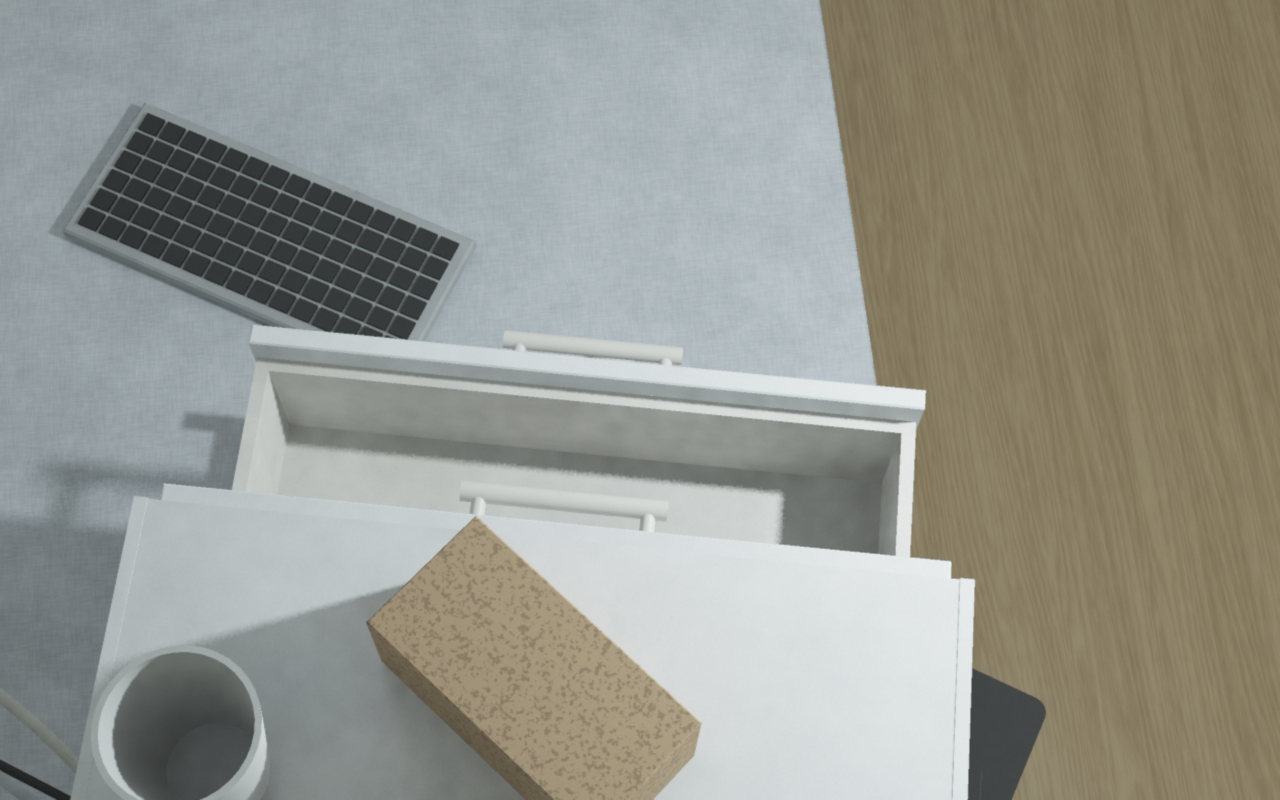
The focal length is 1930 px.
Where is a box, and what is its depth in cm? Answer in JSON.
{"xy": [530, 677], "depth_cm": 85.3}
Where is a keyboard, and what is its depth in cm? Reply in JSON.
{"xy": [266, 234], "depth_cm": 153.0}
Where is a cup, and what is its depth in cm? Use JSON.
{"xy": [181, 729], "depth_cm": 90.0}
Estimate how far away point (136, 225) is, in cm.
153.4
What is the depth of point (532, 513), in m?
1.203
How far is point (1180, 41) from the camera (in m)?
2.673
